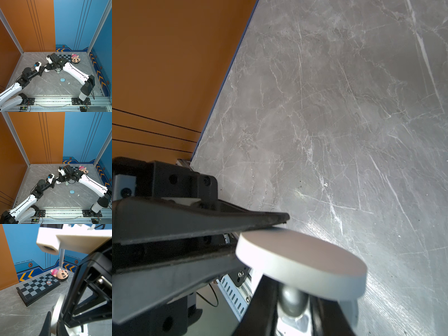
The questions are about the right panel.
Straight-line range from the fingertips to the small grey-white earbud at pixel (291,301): 0.8 inches.
